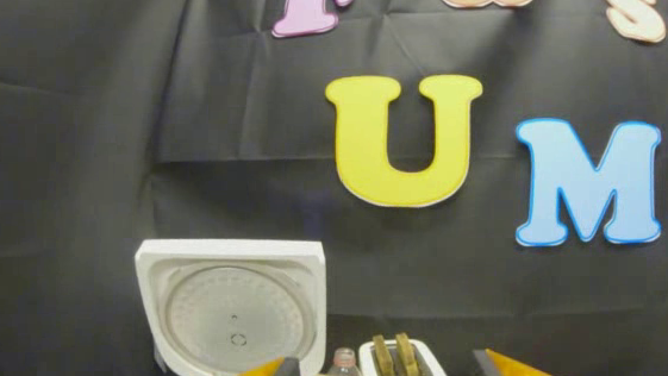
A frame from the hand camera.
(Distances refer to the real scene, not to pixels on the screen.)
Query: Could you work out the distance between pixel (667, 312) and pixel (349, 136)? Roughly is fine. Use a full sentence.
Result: A string stretched from pixel (667, 312) to pixel (349, 136) would measure 37 in.
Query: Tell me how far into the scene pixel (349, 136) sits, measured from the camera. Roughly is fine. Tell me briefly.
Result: Pixel (349, 136) sits 35 in from the camera.
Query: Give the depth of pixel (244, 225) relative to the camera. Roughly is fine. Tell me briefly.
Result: In camera coordinates, pixel (244, 225) has a depth of 38 in.
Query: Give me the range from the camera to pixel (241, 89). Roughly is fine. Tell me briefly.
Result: Pixel (241, 89) lies at roughly 40 in from the camera.
